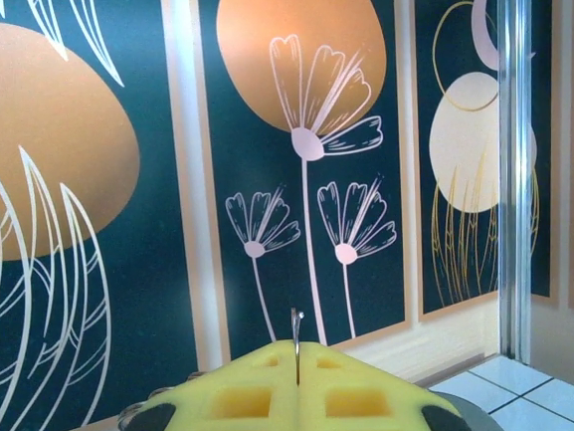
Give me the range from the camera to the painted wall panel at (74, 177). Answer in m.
0.412 meters, roughly.

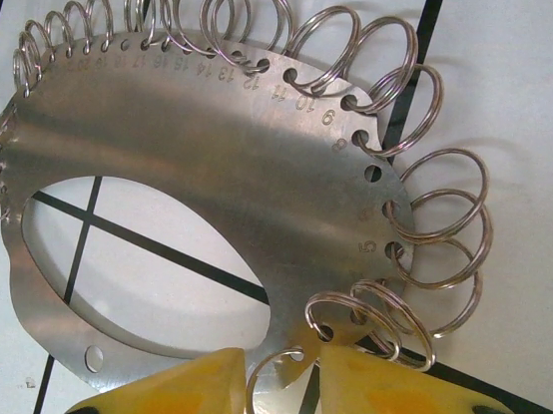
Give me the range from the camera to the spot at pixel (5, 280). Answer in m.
0.164 meters, roughly.

